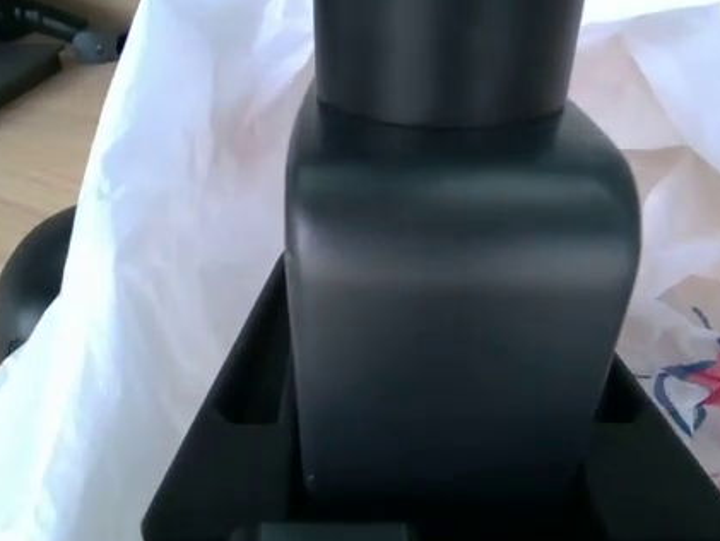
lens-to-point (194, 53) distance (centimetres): 11.9
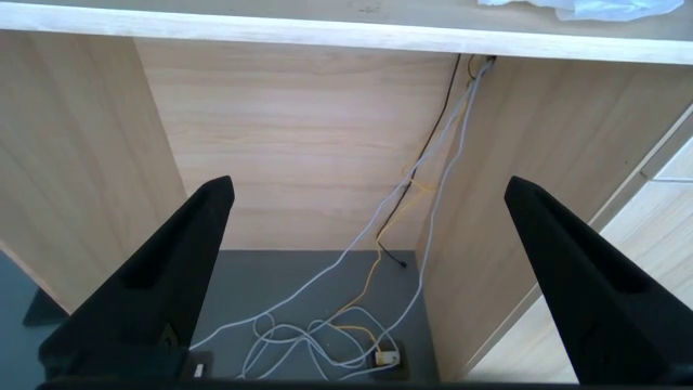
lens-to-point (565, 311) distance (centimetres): 9.3
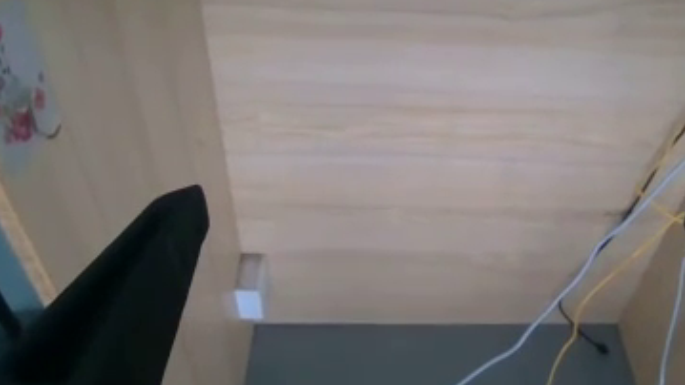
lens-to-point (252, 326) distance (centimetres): 122.8
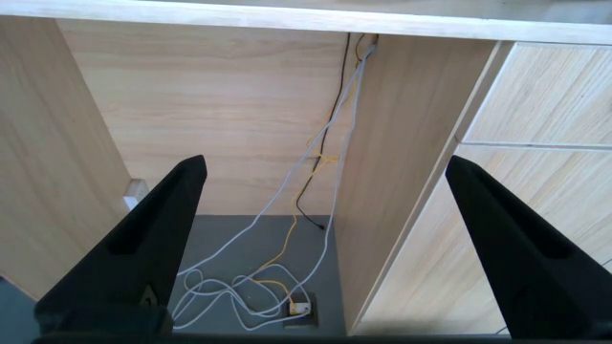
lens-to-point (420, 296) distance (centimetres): 73.5
